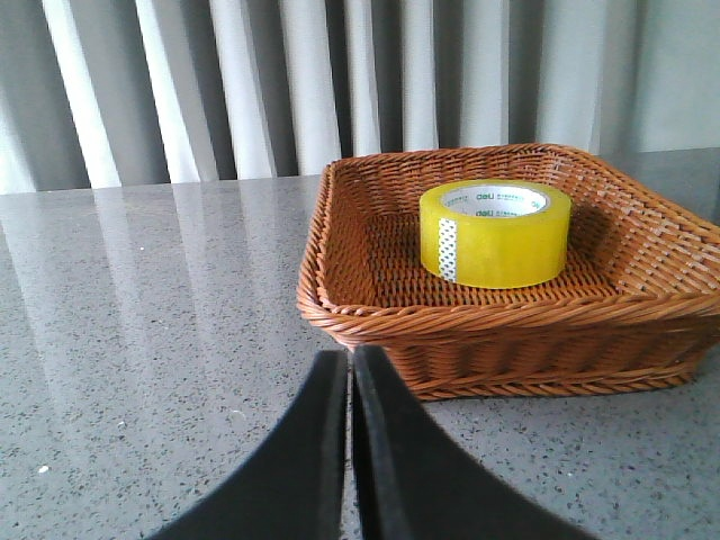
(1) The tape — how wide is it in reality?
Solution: Approx. 10.7 cm
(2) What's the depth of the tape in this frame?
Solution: Approx. 38.3 cm
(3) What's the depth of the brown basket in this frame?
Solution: Approx. 26.4 cm
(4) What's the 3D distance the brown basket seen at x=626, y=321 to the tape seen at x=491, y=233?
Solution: Approx. 13.2 cm
